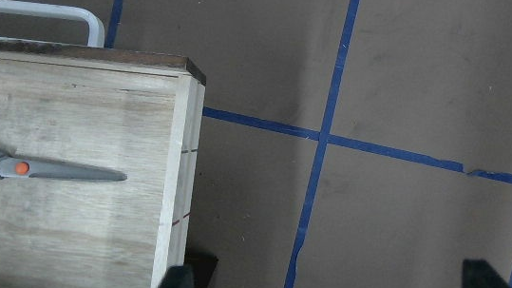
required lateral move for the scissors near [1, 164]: Left.
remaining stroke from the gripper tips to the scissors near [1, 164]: 19.1 cm.
